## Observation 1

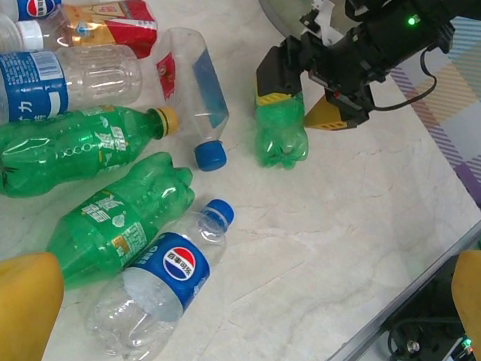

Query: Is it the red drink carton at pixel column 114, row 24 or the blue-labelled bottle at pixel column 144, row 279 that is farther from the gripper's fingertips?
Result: red drink carton
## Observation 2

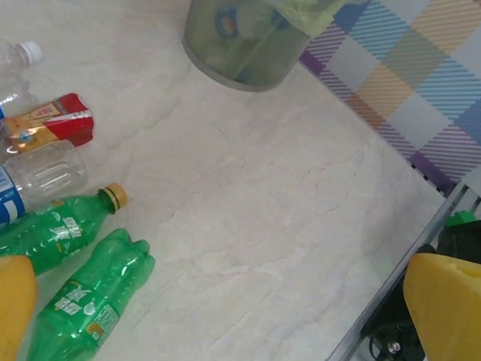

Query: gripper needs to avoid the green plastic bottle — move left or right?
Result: right
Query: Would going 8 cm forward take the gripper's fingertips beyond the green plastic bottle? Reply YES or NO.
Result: NO
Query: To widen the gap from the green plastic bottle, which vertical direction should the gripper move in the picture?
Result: up
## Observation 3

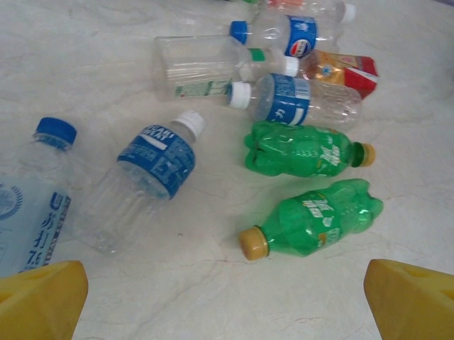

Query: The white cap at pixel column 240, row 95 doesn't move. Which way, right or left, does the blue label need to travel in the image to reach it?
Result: right
